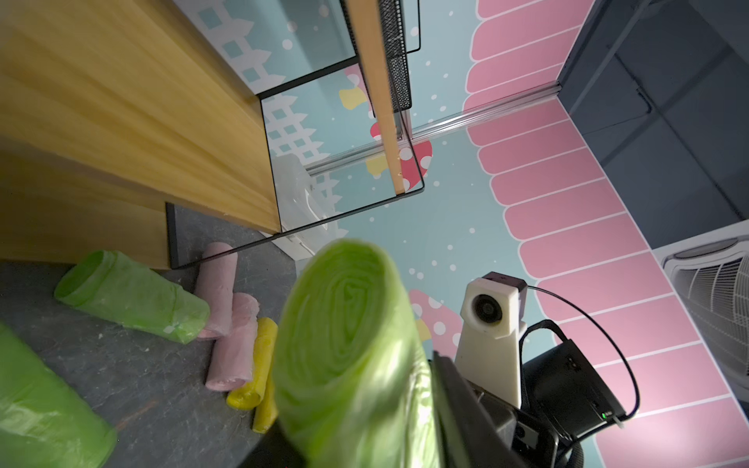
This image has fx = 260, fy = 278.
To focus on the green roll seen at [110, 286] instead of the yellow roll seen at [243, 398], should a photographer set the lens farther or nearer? Nearer
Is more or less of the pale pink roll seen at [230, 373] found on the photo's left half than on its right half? More
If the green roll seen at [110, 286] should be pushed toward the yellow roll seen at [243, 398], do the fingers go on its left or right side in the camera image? Left
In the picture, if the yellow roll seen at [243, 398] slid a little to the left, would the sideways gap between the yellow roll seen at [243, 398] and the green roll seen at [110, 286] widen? No
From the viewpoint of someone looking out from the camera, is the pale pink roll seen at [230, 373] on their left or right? Left
